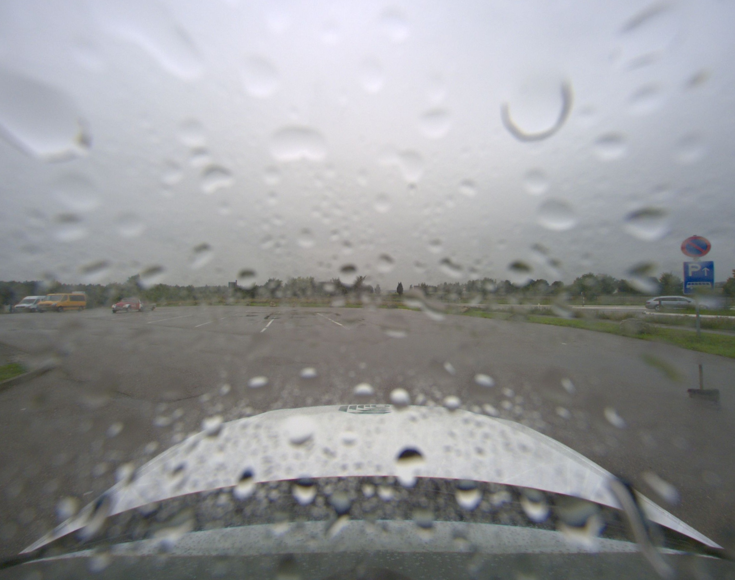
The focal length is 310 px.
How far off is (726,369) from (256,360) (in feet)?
29.7

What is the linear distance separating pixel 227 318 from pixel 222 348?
14.5 metres

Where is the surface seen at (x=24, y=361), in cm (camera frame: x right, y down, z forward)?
(-748, 154, 662)

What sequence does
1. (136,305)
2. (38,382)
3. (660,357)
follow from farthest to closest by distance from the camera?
(136,305), (660,357), (38,382)

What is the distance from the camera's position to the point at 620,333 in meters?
10.1

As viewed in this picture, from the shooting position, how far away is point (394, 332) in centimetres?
1284

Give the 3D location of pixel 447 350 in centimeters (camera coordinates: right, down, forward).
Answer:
(203, 154, 812)

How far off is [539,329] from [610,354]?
16.5 feet

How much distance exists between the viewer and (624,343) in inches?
333

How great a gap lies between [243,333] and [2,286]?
206 feet

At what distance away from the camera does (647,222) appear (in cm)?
928

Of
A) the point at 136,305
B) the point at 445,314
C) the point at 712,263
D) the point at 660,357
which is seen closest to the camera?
the point at 660,357

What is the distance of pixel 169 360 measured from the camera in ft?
24.1

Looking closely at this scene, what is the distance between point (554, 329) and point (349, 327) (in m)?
8.10

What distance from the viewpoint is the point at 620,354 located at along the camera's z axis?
713 cm

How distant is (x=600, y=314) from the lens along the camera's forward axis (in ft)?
85.9

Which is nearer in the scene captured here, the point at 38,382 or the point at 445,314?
the point at 38,382

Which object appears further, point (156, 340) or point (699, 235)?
point (156, 340)

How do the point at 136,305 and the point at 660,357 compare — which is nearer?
the point at 660,357

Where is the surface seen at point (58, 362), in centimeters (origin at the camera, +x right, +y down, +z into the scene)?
(-720, 166, 708)

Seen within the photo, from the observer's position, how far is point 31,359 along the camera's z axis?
6913 millimetres

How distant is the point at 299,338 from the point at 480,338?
19.7 feet

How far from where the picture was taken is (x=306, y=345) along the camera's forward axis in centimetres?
926
